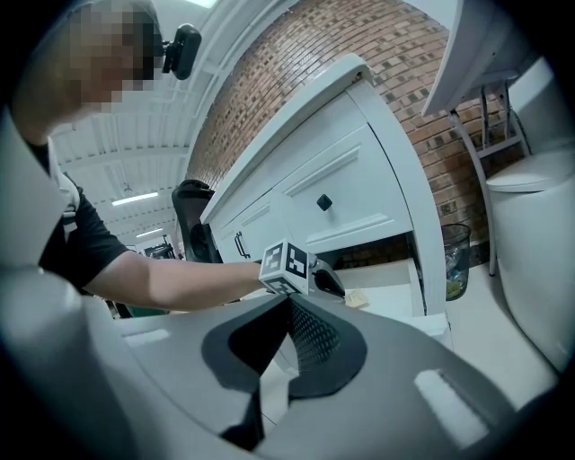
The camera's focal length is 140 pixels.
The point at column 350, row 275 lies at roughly 33.4 centimeters from the camera.
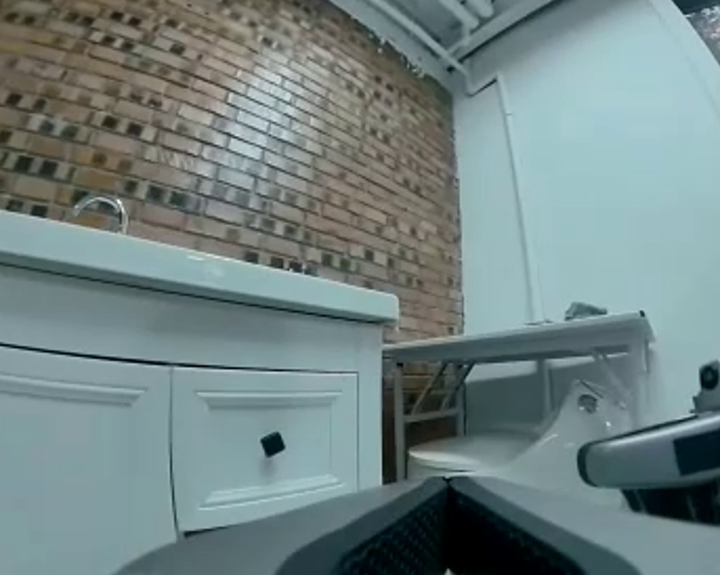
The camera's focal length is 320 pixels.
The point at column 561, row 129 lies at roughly 121.0 centimeters from the camera.
